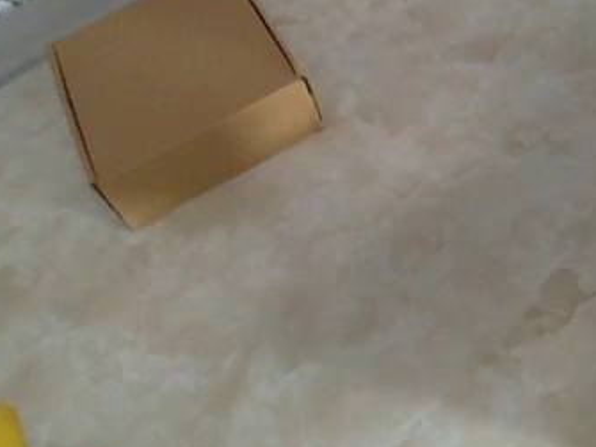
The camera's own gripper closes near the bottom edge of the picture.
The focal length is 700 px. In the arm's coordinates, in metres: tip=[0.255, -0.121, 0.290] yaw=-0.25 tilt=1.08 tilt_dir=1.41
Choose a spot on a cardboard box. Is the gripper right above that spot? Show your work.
Cardboard box: at (184, 89)
Going straight down, the gripper lands: below the image
Gap right in the image ≈ -0.164 m
Gap up in the image ≈ 0.298 m
Image right, in the arm's axes = (cos(yaw), sin(yaw)) = (cos(-0.25), sin(-0.25)) = (0.969, -0.247)
Image up, in the arm's axes = (-sin(yaw), cos(yaw)) = (0.247, 0.969)
Move = gap right * image right + gap up * image up = -0.164 * (0.969, -0.247) + 0.298 * (0.247, 0.969) = (-0.085, 0.329) m
New position = tip + move = (0.255, -0.121) + (-0.085, 0.329) = (0.170, 0.208) m
Distance to move = sqrt((-0.085)^2 + 0.329^2) = 0.340 m
Lined up (within 0.02 m)? 0.340 >= 0.02, so no
